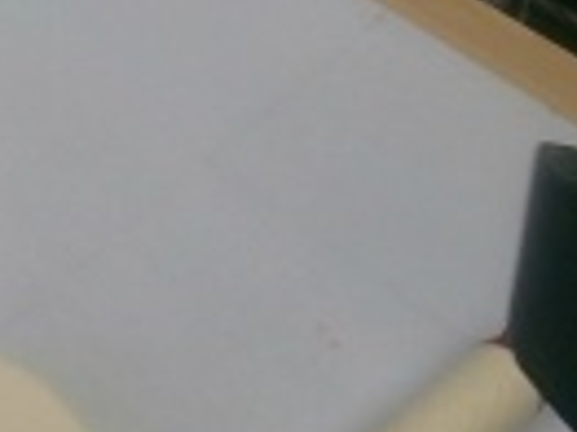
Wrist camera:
Checking the surface at (2, 99) against the surface at (455, 182), the one with less depth is the surface at (2, 99).
